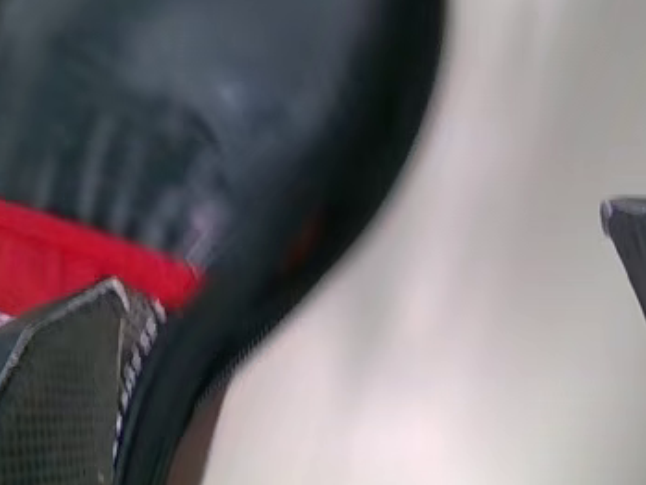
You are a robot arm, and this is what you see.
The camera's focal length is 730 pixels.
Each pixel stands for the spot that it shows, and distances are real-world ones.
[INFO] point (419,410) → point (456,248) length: 0.038 meters
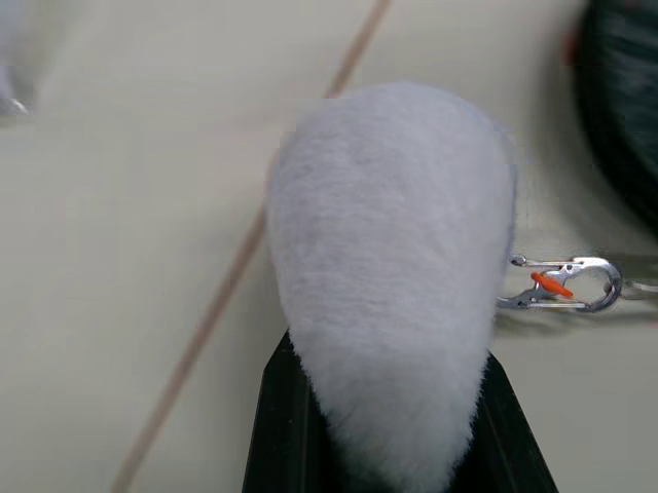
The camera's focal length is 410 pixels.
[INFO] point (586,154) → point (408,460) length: 0.114 meters
